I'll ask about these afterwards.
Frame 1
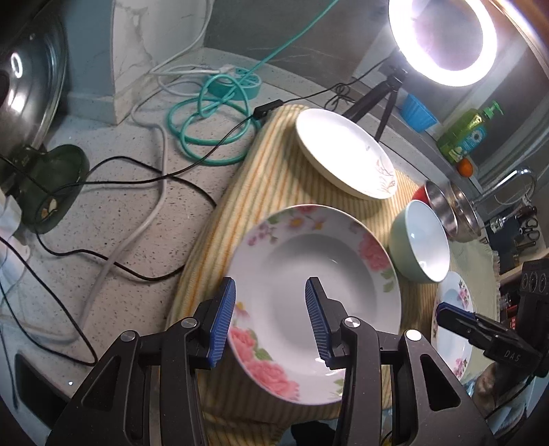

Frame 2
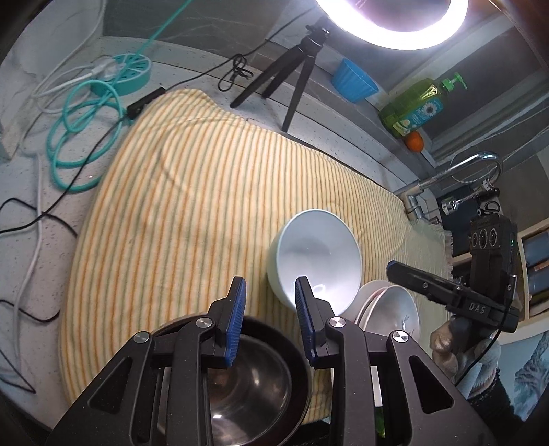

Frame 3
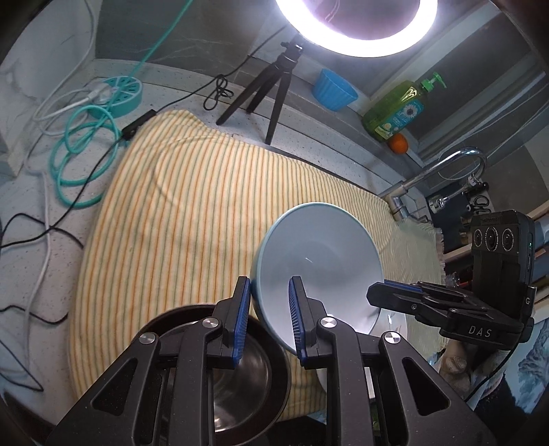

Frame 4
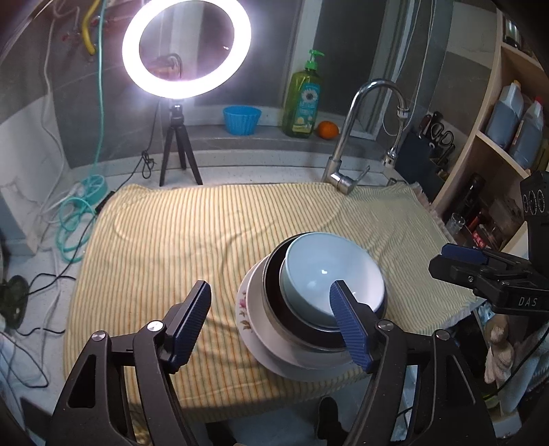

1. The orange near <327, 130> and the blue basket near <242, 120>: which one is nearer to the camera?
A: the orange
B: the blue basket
B
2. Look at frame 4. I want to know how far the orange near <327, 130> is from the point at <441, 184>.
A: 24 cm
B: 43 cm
B
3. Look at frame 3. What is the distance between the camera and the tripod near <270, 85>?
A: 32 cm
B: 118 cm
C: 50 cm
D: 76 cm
A
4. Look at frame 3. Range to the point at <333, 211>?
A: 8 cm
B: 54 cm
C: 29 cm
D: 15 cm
D
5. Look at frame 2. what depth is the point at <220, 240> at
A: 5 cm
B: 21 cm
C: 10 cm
B
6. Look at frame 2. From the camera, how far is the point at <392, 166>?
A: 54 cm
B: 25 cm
A
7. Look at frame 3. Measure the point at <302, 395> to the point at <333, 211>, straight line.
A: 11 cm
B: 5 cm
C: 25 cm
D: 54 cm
C
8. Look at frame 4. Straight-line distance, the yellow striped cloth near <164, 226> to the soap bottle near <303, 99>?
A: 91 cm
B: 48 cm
B
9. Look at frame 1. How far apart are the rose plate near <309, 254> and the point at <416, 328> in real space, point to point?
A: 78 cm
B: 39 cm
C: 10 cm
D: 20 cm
D
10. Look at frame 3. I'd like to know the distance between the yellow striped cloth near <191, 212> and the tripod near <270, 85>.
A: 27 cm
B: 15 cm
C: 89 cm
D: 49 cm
A
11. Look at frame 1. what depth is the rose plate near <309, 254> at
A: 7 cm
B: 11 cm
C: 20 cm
C
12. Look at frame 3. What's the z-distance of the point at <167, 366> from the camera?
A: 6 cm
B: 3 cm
A
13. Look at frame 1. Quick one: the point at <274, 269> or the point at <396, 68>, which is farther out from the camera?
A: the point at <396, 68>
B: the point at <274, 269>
A
